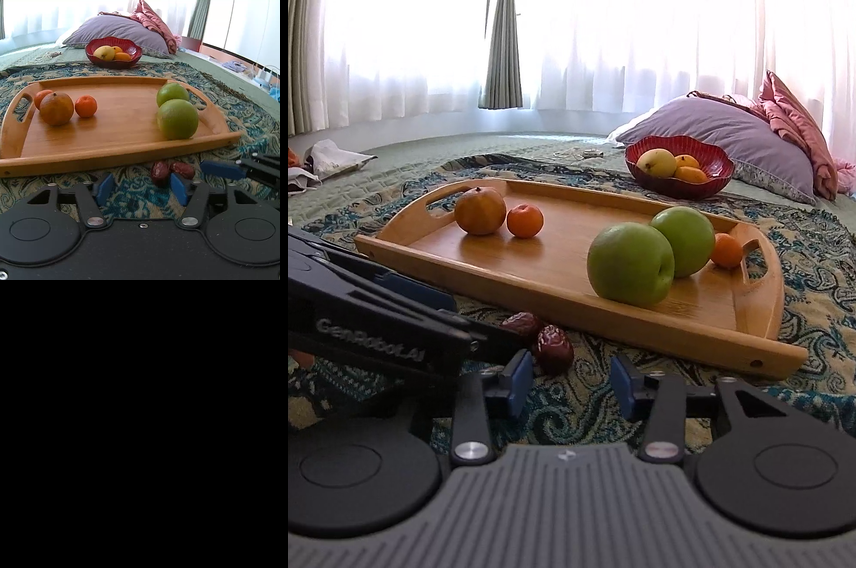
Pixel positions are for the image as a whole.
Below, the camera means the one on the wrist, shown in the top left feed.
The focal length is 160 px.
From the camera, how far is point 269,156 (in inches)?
5.58

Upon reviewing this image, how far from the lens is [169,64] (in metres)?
0.650

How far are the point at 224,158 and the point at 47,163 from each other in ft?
0.779

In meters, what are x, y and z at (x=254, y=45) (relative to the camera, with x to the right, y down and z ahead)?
(0.946, -0.776, 0.895)

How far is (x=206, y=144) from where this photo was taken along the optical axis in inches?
8.47

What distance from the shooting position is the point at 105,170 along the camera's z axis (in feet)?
0.578

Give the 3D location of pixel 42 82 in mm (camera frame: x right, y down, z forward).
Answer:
(-223, -129, 299)

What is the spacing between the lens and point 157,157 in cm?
19.3

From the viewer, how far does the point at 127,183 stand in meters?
0.170

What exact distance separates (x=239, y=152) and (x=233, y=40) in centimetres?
143.6

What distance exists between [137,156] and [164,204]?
61 millimetres

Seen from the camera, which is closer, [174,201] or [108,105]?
[174,201]

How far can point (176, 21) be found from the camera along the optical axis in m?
1.399

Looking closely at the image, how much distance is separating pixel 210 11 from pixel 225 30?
1.206 feet

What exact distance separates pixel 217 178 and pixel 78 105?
22.3 centimetres

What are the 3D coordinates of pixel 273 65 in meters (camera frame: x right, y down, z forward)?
(1.014, -0.560, 0.799)

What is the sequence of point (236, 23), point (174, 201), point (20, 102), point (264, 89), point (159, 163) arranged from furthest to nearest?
point (236, 23) → point (264, 89) → point (20, 102) → point (159, 163) → point (174, 201)

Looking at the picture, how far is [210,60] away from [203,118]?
1.215 metres

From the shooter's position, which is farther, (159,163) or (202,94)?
(202,94)

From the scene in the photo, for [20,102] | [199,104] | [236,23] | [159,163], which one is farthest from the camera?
[236,23]

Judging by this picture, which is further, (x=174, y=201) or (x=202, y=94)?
(x=202, y=94)

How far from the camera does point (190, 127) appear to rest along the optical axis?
0.203 meters

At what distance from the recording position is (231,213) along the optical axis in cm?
5.9
